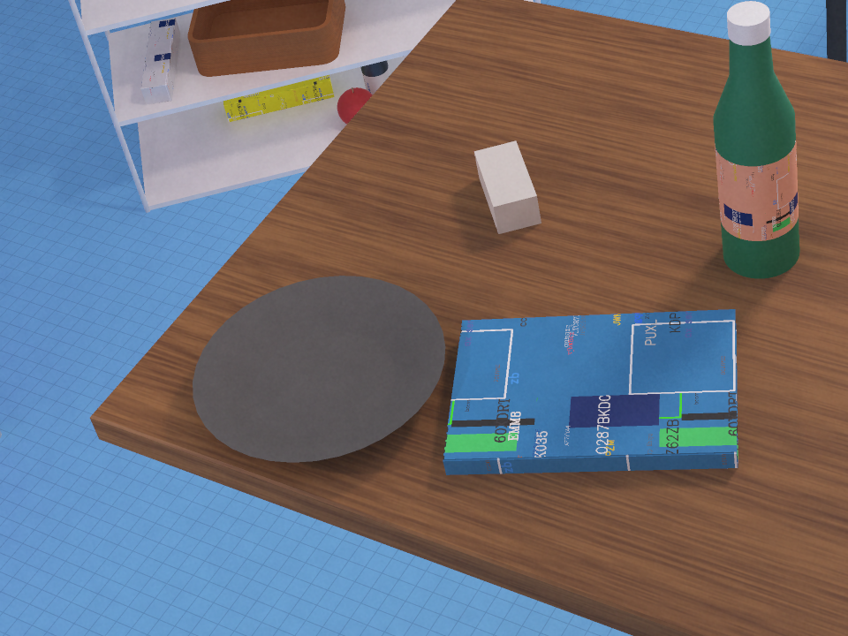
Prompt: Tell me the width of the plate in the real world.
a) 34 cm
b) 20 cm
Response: b

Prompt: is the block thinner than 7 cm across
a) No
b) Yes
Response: b

